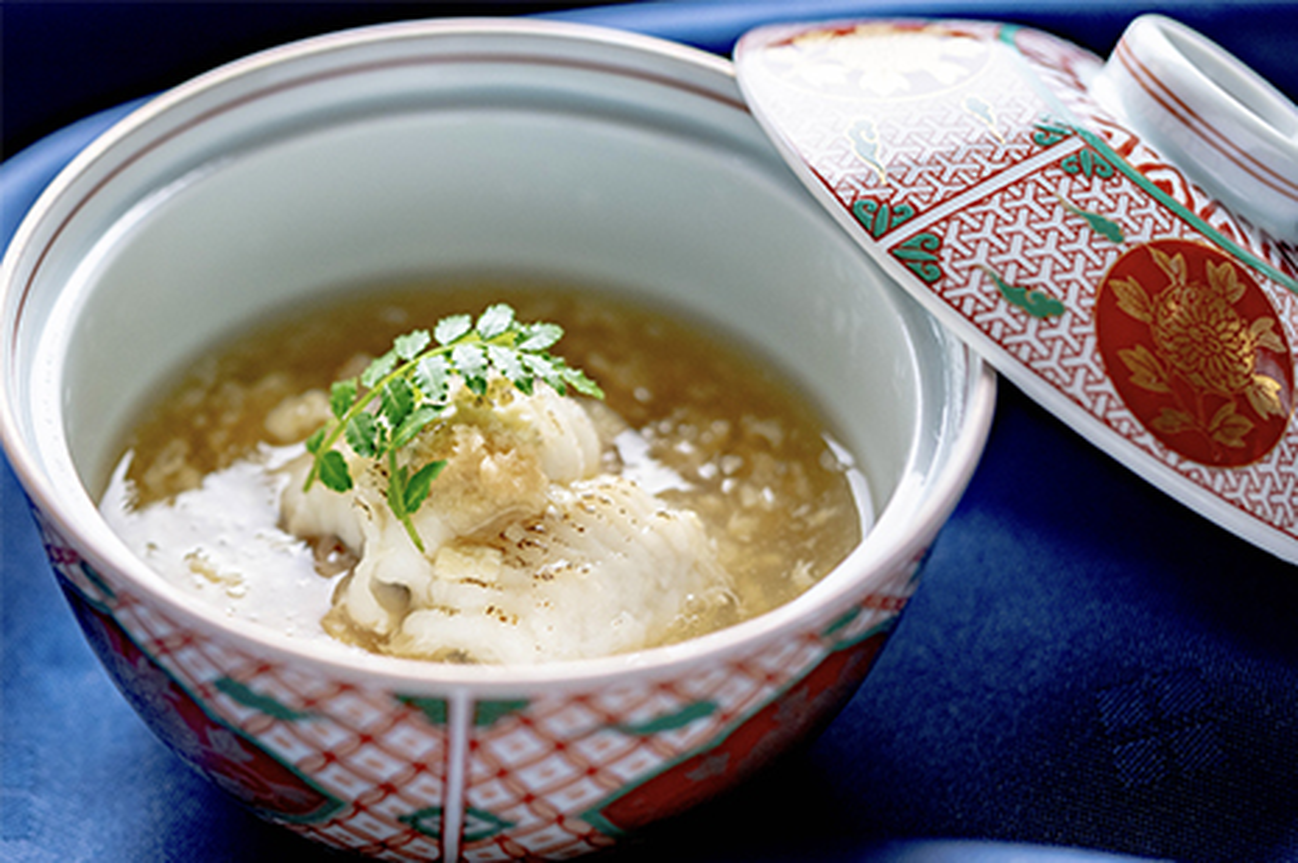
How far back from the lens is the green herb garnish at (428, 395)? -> 241 mm
